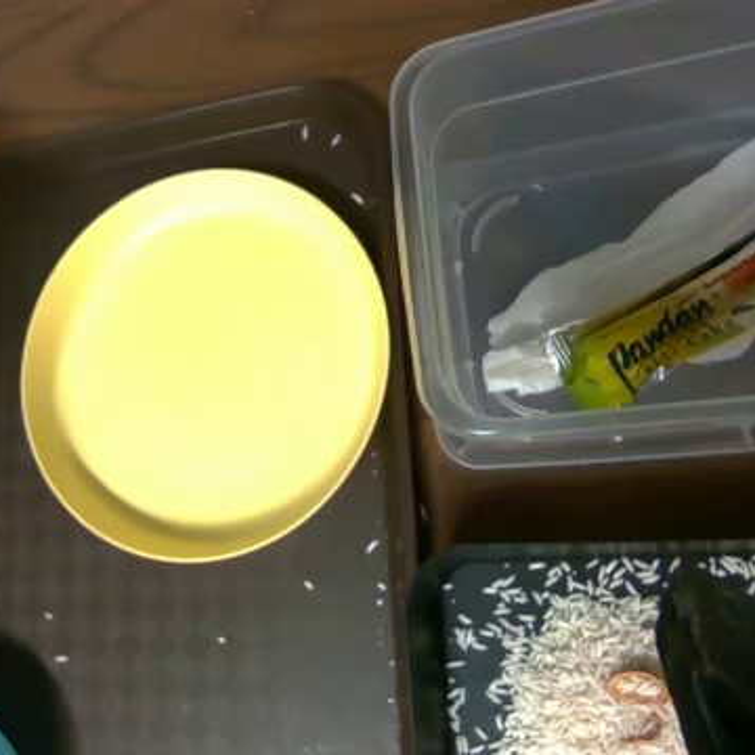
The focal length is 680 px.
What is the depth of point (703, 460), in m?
0.27
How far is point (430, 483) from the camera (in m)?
0.29
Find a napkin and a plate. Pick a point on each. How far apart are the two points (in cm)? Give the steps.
Napkin: at (636, 242), depth: about 26.4 cm
Plate: at (206, 361), depth: about 33.2 cm
Gap in the image plane: about 18.3 cm
Depth gap = 33.2 - 26.4 = 6.8 cm
Total distance = sqrt(gap in the image plane^2 + depth gap^2) = sqrt(18.3^2 + 6.8^2) = 19.5 cm
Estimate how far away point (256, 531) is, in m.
0.30
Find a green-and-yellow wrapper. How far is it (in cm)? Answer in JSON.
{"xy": [741, 284], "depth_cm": 23.4}
